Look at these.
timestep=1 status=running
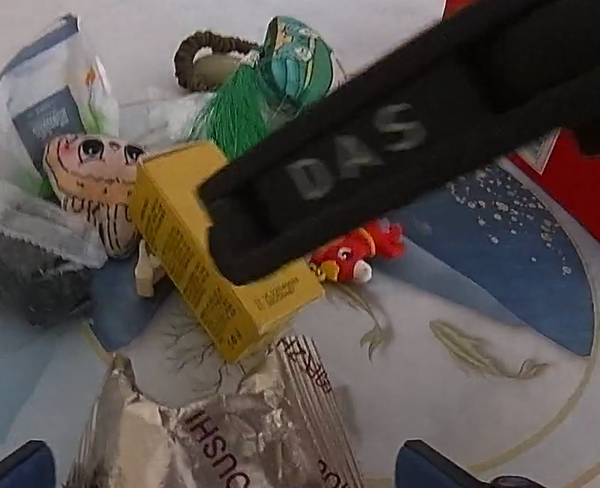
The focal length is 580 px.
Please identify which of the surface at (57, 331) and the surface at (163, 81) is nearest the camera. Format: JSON {"result": "surface at (57, 331)"}
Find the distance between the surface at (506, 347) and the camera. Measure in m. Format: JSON {"result_m": 0.231}
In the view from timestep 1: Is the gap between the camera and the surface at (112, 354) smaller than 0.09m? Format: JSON {"result": false}
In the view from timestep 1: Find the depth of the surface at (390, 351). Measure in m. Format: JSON {"result_m": 0.219}
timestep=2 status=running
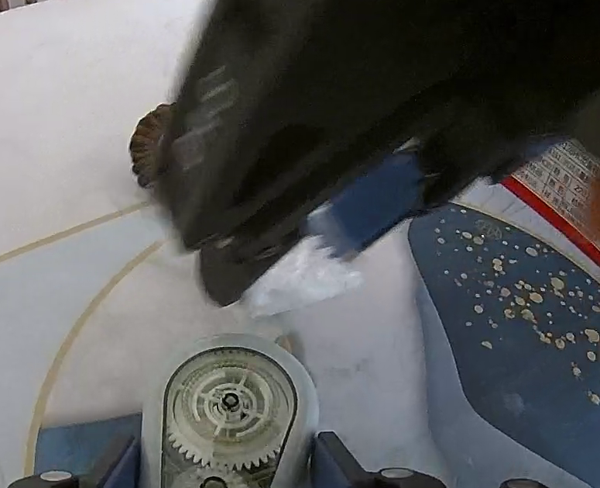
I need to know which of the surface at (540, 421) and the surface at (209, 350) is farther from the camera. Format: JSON {"result": "surface at (540, 421)"}
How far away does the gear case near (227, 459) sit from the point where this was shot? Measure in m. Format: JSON {"result_m": 0.139}
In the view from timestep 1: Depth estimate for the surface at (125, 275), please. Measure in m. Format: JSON {"result_m": 0.226}
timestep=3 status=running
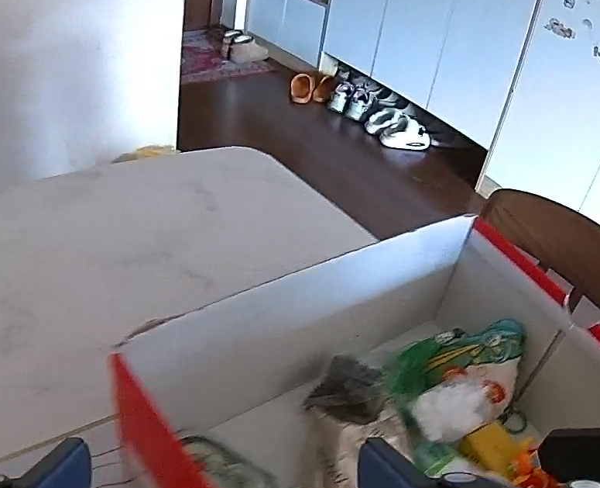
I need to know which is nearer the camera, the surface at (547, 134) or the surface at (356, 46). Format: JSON {"result": "surface at (547, 134)"}
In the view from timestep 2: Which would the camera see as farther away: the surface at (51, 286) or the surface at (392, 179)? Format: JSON {"result": "surface at (51, 286)"}
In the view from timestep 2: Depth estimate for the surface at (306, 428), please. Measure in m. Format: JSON {"result_m": 0.146}
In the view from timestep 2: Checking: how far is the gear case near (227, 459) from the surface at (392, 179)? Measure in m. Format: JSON {"result_m": 0.079}
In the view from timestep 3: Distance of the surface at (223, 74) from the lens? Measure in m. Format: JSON {"result_m": 2.753}
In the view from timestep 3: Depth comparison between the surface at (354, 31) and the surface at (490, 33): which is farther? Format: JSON {"result": "surface at (354, 31)"}
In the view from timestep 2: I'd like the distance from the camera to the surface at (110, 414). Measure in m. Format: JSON {"result_m": 0.170}
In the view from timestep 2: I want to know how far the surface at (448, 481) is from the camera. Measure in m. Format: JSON {"result_m": 0.166}
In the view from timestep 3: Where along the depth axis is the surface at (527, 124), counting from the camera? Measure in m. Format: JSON {"result_m": 1.963}
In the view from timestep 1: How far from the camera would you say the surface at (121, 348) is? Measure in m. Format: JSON {"result_m": 0.200}
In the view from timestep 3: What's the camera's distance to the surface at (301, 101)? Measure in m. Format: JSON {"result_m": 2.645}
